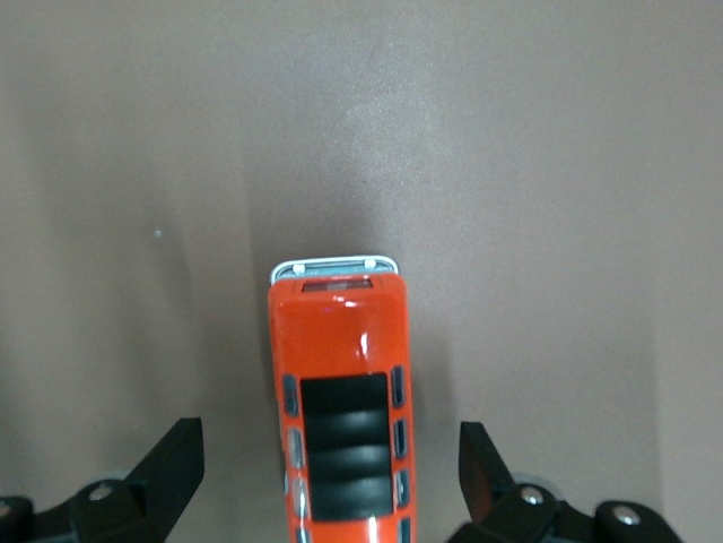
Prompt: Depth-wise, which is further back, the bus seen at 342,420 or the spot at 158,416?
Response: the spot at 158,416

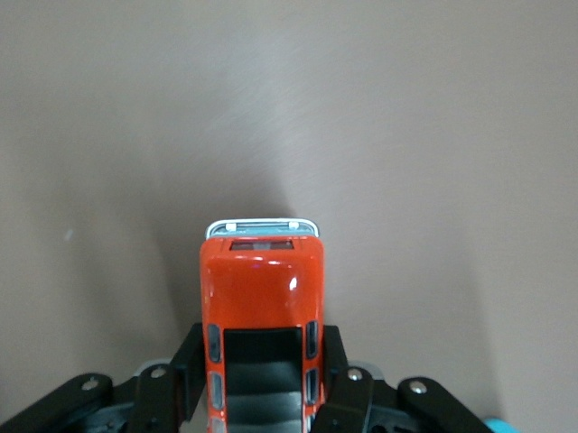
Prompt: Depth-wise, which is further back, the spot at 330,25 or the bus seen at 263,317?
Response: the spot at 330,25

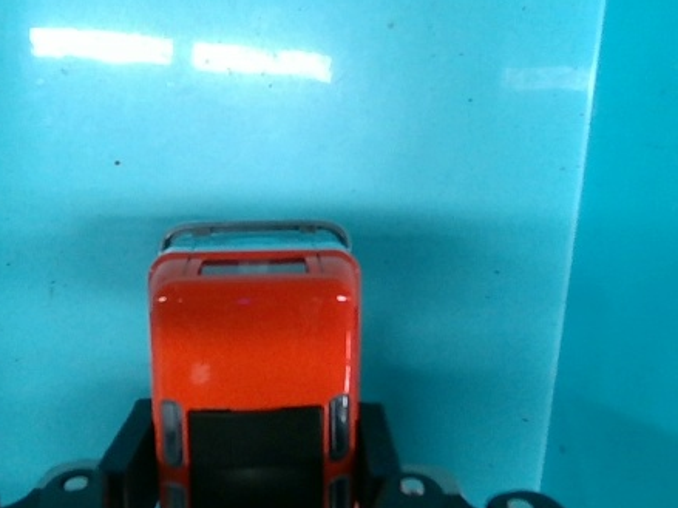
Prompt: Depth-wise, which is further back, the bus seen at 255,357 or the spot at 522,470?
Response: the spot at 522,470

